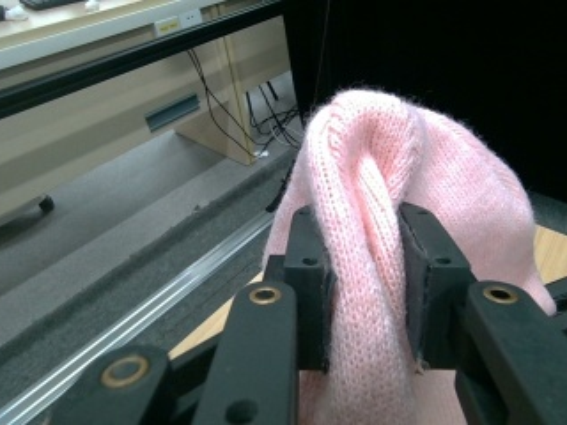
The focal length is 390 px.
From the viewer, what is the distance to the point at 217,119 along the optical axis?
162.8 cm

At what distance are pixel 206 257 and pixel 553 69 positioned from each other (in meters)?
1.175

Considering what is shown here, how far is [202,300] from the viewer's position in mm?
1214

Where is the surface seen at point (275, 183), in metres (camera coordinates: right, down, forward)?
(-0.029, -0.121, 1.611)

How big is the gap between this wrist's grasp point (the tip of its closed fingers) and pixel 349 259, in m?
0.028

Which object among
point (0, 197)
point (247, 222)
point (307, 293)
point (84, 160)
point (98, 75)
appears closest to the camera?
point (307, 293)

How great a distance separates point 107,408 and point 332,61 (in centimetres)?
143.1

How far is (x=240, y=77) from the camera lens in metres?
1.531

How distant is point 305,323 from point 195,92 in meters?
1.449

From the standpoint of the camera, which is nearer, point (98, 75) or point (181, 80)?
point (98, 75)

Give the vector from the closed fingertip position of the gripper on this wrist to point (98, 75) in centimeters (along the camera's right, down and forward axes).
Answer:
(-41.0, -29.8, 74.0)

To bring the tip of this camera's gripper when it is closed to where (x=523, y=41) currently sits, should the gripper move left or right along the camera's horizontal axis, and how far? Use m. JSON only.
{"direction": "right", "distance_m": 0.608}

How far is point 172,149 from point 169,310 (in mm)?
937

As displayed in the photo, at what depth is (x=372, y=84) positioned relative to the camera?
1.342 meters

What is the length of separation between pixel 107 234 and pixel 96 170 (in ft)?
1.571

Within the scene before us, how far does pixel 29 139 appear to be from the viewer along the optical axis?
1.109 m

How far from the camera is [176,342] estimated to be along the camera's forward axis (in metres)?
1.118

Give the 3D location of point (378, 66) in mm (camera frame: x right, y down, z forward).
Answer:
(325, -499, 1285)

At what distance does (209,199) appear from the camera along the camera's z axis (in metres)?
1.579

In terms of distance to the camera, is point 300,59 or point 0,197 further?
point 300,59

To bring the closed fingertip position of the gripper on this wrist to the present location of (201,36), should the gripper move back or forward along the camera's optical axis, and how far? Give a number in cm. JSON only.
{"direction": "forward", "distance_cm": 88.6}

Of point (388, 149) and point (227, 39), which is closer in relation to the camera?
point (388, 149)

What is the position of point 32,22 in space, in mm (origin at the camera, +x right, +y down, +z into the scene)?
(-651, -499, 1070)

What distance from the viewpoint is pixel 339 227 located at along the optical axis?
8.8 centimetres

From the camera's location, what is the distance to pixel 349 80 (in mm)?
1382

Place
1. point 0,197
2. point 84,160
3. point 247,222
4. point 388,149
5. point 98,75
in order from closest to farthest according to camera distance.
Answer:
point 388,149 < point 98,75 < point 0,197 < point 84,160 < point 247,222

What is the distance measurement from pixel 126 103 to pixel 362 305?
1.329 meters
